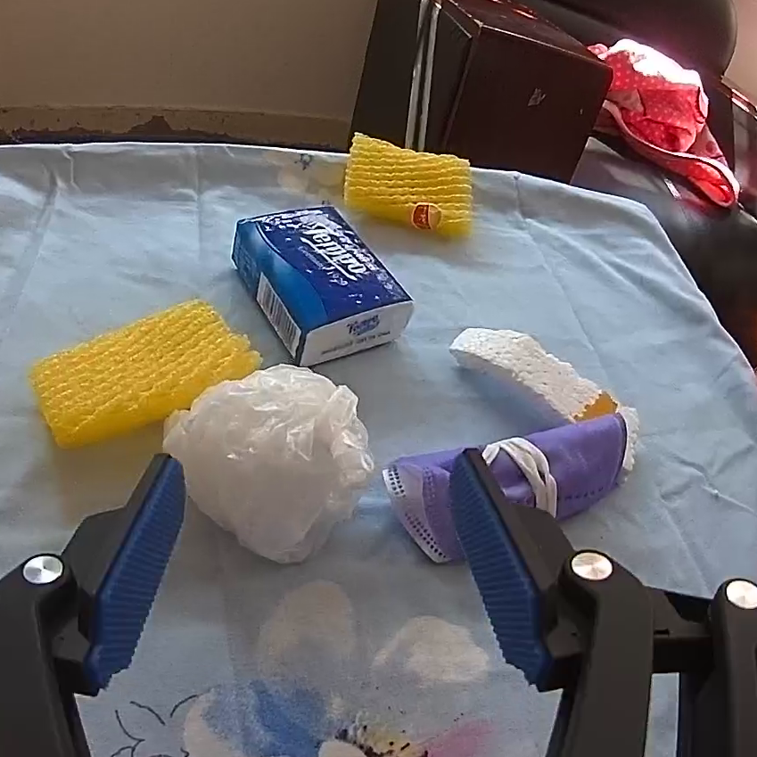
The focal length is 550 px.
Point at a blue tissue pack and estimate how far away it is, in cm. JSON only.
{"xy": [317, 283], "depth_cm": 22.6}
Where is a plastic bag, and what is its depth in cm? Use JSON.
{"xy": [273, 448], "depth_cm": 14.4}
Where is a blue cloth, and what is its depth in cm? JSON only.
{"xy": [333, 714], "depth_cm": 13.4}
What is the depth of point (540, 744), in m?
0.129
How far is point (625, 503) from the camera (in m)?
0.204
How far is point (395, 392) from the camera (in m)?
0.230
